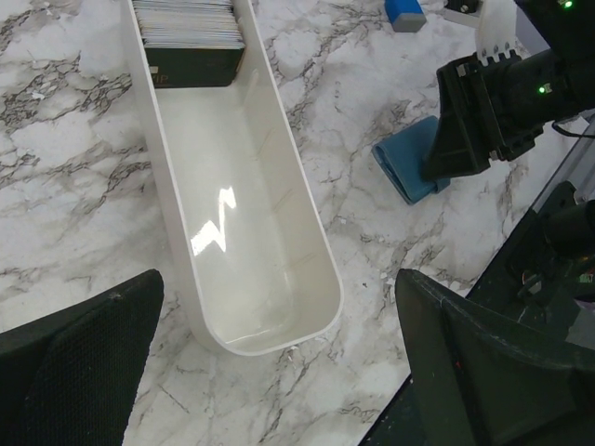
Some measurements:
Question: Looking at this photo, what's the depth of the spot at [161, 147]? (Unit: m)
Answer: 0.278 meters

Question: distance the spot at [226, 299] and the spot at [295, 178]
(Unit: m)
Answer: 0.116 meters

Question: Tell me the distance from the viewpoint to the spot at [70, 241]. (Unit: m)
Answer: 0.305 meters

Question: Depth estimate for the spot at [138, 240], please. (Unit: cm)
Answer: 32.5 centimeters

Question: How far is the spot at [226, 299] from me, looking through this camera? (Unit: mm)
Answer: 337 millimeters

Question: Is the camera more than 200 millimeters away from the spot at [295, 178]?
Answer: yes

